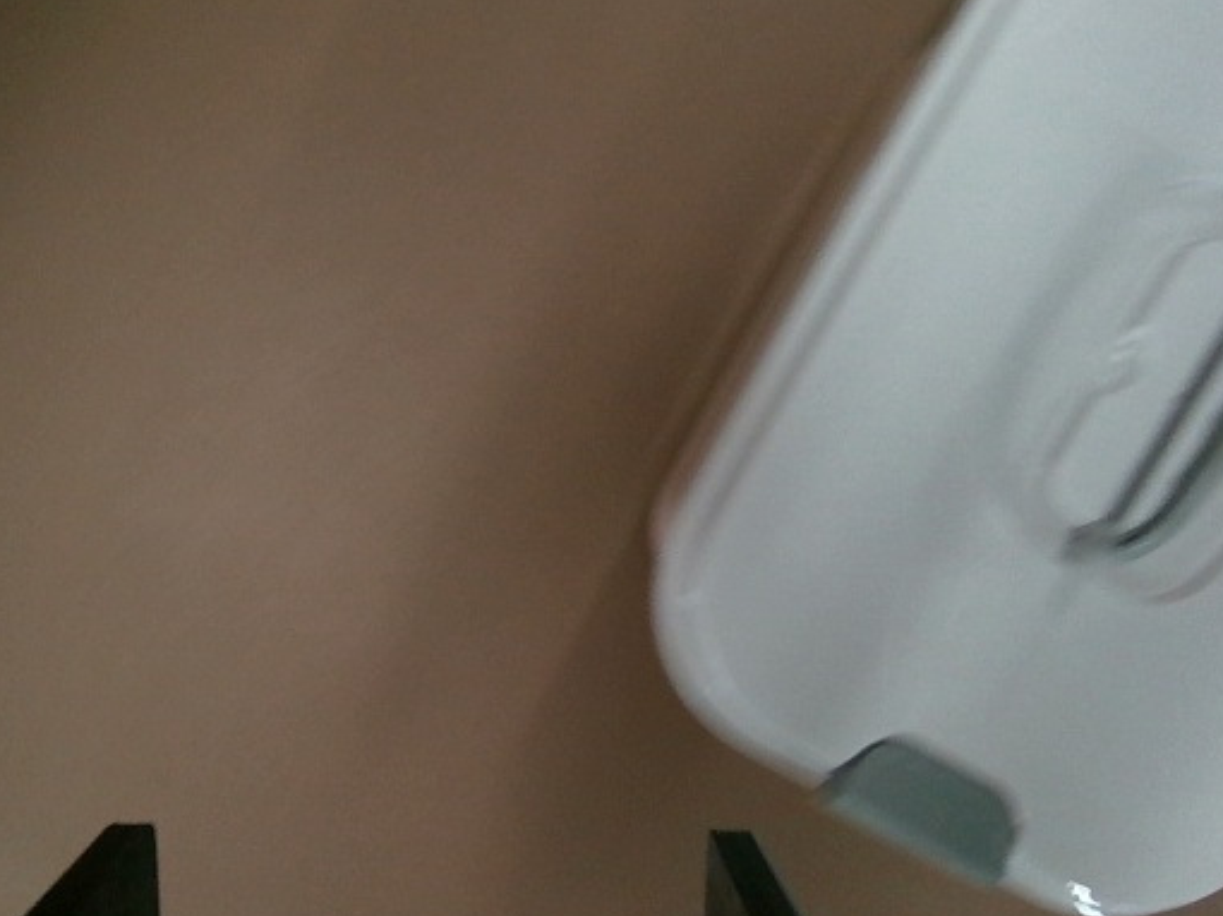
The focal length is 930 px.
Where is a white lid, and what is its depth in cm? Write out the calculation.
Location: (888, 571)
Opposite edges: (954, 27), (954, 862)
Size in the image = 862 − 27 = 835 px
Physical size ≈ 26.0 cm
Distance from the camera = focal length × physical size / size in the image = 930 × 26.0 / 835 = 29.0 cm
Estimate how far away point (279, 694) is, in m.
0.430
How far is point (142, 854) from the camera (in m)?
0.145
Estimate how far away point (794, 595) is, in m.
0.292
